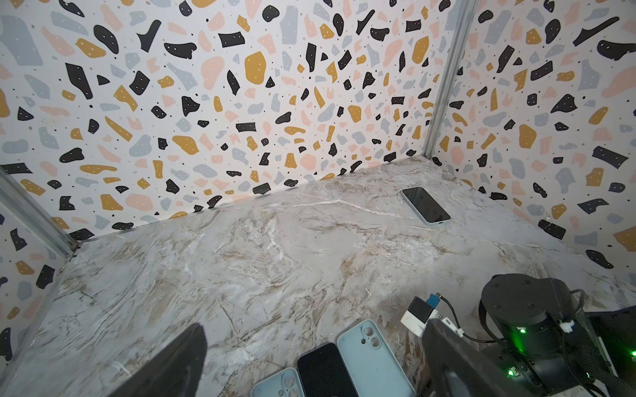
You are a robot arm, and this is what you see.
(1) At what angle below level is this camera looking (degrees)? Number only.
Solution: 36
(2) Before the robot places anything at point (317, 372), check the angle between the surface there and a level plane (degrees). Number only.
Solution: 5
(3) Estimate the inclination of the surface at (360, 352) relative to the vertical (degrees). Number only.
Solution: 90
